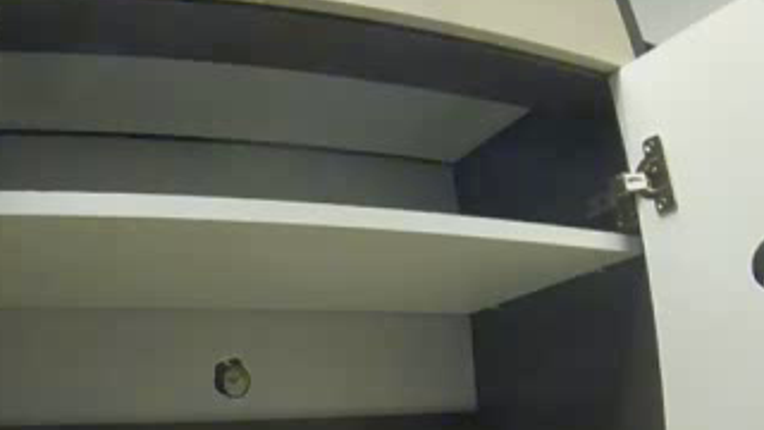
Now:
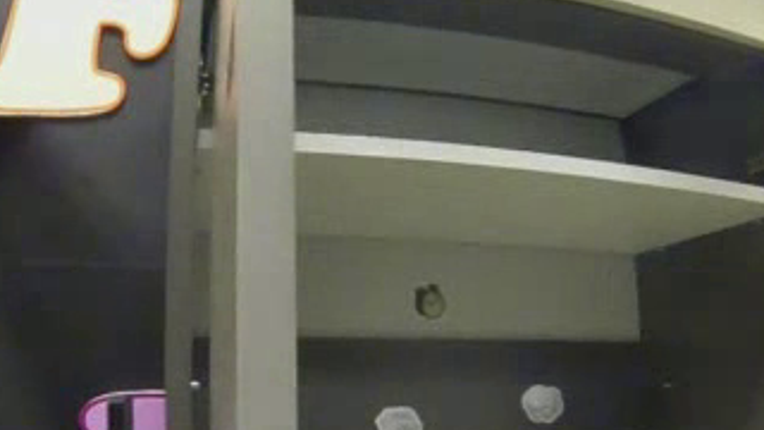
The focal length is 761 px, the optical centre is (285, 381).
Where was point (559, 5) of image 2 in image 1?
[363, 28]
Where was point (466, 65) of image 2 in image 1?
[265, 105]
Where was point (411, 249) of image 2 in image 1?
[209, 320]
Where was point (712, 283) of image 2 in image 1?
[554, 342]
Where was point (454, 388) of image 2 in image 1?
out of view
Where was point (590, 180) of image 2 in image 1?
[395, 231]
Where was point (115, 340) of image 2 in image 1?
out of view
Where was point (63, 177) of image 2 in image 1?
out of view
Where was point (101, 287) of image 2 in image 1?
out of view
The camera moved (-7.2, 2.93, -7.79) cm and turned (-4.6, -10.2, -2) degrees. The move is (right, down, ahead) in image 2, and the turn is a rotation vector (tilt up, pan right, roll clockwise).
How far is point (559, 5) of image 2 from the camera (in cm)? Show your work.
Match in image 1: (363, 28)
Lens distortion: too large to triangulate
Depth by eye ~ 49.5 cm
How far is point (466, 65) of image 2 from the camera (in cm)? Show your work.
Match in image 1: (265, 105)
Lens distortion: too large to triangulate
Depth by eye ~ 64.6 cm
